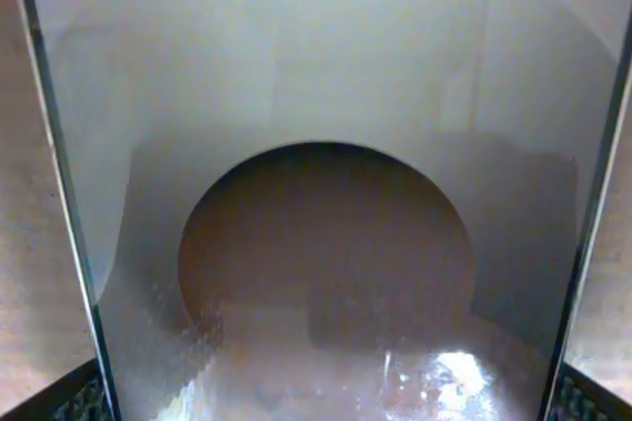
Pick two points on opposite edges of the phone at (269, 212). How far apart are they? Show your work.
Actual size ~ 8.3 cm
Opposite edges: (66, 212), (598, 212)
Size in the image = 598 - 66 = 532 px
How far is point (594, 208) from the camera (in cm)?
7.8
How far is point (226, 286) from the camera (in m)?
0.079
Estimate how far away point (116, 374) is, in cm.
8.8
